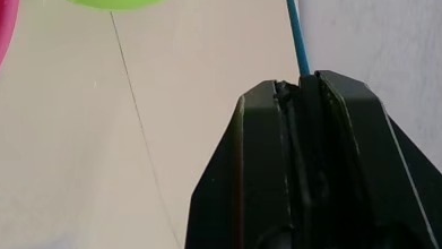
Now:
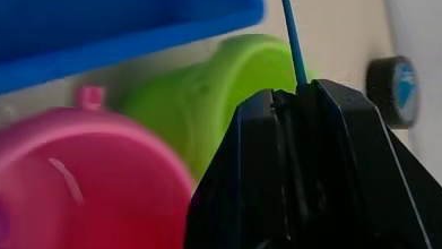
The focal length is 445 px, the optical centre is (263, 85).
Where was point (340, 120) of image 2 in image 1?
on the gripper
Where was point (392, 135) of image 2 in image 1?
on the gripper
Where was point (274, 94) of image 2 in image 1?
on the gripper
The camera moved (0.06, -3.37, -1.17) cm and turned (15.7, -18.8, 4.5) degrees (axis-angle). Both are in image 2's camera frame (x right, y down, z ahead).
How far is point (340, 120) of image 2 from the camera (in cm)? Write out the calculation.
In image 1: it moves with the camera, so can't triangulate
Estimated depth: about 7.1 cm
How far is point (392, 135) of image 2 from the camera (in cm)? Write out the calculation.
In image 1: it moves with the camera, so can't triangulate
Estimated depth: about 7.0 cm
